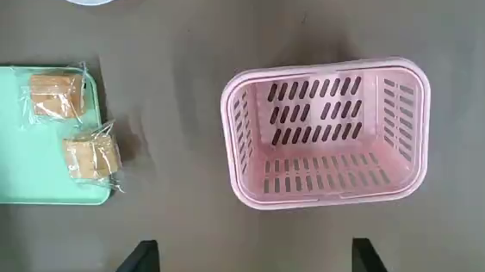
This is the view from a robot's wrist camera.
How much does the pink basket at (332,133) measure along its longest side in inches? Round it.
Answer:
around 11 inches
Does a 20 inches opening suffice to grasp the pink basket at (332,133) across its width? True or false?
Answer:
true
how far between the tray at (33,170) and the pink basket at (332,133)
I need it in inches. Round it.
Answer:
around 23 inches
